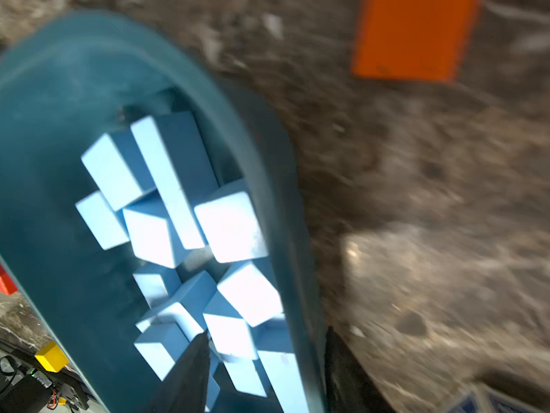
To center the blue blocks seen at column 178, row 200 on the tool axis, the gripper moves 0.039 m to the left and 0.045 m up.
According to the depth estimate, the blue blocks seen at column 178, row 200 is 0.105 m from the camera.
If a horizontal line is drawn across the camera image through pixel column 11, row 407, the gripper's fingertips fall above it.
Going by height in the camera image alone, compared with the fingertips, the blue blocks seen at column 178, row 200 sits higher.
